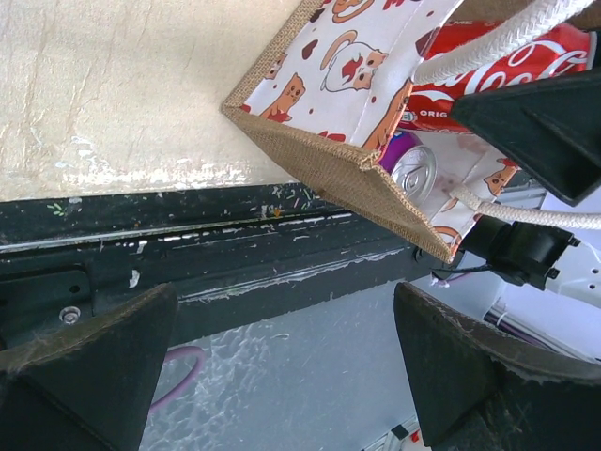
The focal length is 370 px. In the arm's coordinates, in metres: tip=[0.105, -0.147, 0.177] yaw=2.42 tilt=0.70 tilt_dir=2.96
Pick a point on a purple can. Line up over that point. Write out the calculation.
Purple can: at (409, 162)
Going straight down, the gripper lands at: (157, 173)
Error right in the picture ≈ 0.142 m
Error up in the picture ≈ 0.013 m
Picture right, in the arm's axes = (cos(yaw), sin(yaw)) = (cos(2.42), sin(2.42)) = (-0.751, 0.661)
Picture up, in the arm's axes = (-sin(yaw), cos(yaw)) = (-0.661, -0.751)
Move = error right · picture right + error up · picture up = 0.142 · (-0.751, 0.661) + 0.013 · (-0.661, -0.751) = (-0.115, 0.084) m
Target = tip + move = (0.105, -0.147) + (-0.115, 0.084) = (-0.010, -0.063) m
Length of the move = √((-0.115)² + 0.084²) = 0.142 m
Lined up to begin with (within 0.02 m)? 0.142 ≥ 0.02, so no
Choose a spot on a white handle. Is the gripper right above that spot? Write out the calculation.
White handle: at (541, 16)
Going straight down, the gripper lands at: (157, 173)
Error right in the picture ≈ 0.069 m
Error up in the picture ≈ 0.097 m
Picture right, in the arm's axes = (cos(yaw), sin(yaw)) = (cos(2.42), sin(2.42)) = (-0.751, 0.661)
Picture up, in the arm's axes = (-sin(yaw), cos(yaw)) = (-0.661, -0.751)
Move = error right · picture right + error up · picture up = 0.069 · (-0.751, 0.661) + 0.097 · (-0.661, -0.751) = (-0.116, -0.027) m
Target = tip + move = (0.105, -0.147) + (-0.116, -0.027) = (-0.011, -0.174) m
Length of the move = √((-0.116)² + (-0.027)²) = 0.119 m
Lined up (within 0.02 m)? 0.119 ≥ 0.02, so no
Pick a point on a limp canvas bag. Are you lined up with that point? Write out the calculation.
Limp canvas bag: at (320, 101)
Going straight down, the gripper lands at: (157, 173)
Error right in the picture ≈ 0.081 m
Error up in the picture ≈ 0.055 m
Picture right, in the arm's axes = (cos(yaw), sin(yaw)) = (cos(2.42), sin(2.42)) = (-0.751, 0.661)
Picture up, in the arm's axes = (-sin(yaw), cos(yaw)) = (-0.661, -0.751)
Move = error right · picture right + error up · picture up = 0.081 · (-0.751, 0.661) + 0.055 · (-0.661, -0.751) = (-0.097, 0.012) m
Target = tip + move = (0.105, -0.147) + (-0.097, 0.012) = (0.008, -0.135) m
Length of the move = √((-0.097)² + 0.012²) = 0.098 m
Lined up (within 0.02 m)? 0.098 ≥ 0.02, so no
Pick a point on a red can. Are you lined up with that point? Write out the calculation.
Red can: at (564, 51)
Going straight down, the gripper lands at: (157, 173)
Error right in the picture ≈ 0.156 m
Error up in the picture ≈ 0.086 m
Picture right, in the arm's axes = (cos(yaw), sin(yaw)) = (cos(2.42), sin(2.42)) = (-0.751, 0.661)
Picture up, in the arm's axes = (-sin(yaw), cos(yaw)) = (-0.661, -0.751)
Move = error right · picture right + error up · picture up = 0.156 · (-0.751, 0.661) + 0.086 · (-0.661, -0.751) = (-0.174, 0.039) m
Target = tip + move = (0.105, -0.147) + (-0.174, 0.039) = (-0.069, -0.108) m
Length of the move = √((-0.174)² + 0.039²) = 0.178 m
Lined up (within 0.02 m)? 0.178 ≥ 0.02, so no
